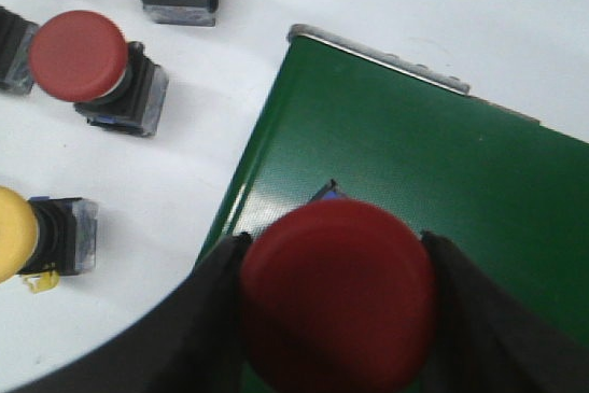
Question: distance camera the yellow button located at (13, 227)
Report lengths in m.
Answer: 0.202 m

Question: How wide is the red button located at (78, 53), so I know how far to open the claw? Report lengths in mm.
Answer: 38 mm

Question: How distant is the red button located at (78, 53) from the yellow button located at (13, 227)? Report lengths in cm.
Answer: 7.2 cm

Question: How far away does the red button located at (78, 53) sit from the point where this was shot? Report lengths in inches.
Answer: 8.4 in

